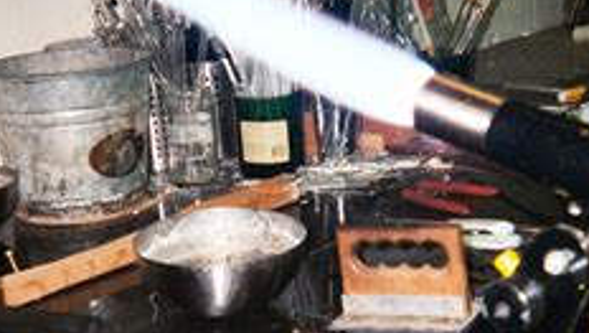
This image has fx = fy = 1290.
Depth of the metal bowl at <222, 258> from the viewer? About 1237mm.
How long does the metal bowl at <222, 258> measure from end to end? It's 150mm long.
